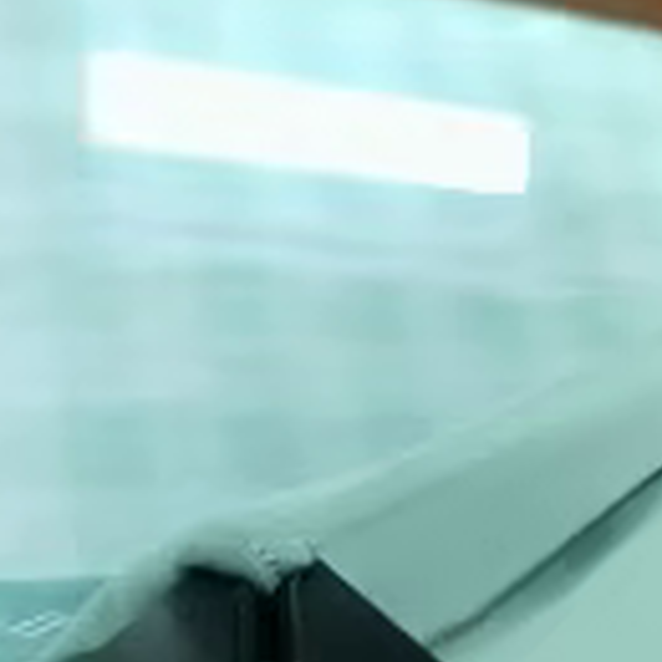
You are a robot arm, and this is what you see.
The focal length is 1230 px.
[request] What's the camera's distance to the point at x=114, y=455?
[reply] I'd say 21.0 in.
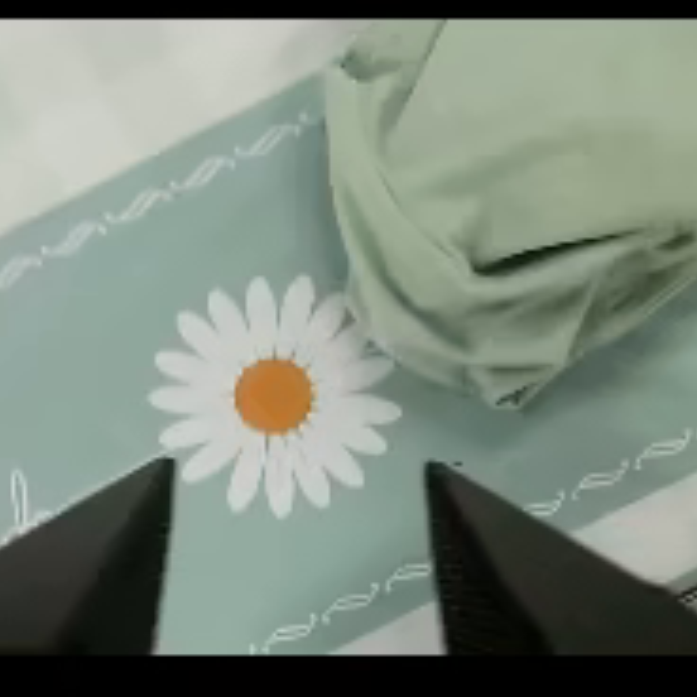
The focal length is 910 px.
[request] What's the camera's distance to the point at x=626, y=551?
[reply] I'd say 18.3 in.
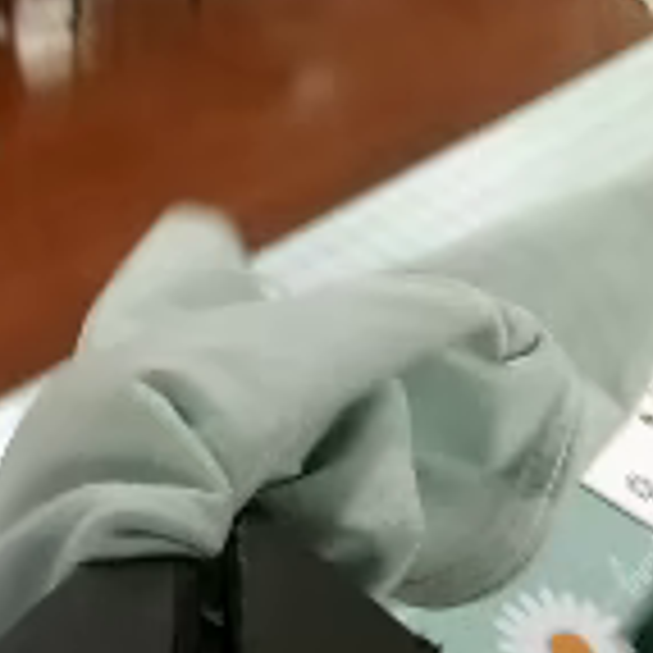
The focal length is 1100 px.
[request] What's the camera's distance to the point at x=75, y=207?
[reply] I'd say 49.3 in.
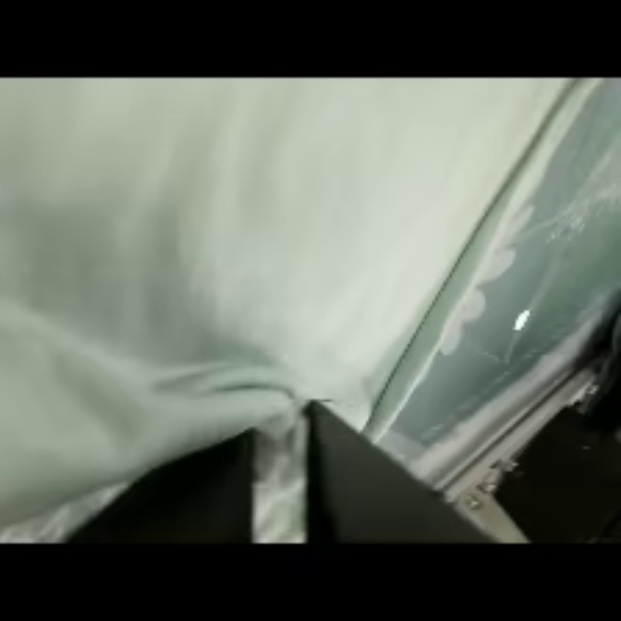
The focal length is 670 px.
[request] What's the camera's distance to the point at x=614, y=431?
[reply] I'd say 18.5 in.
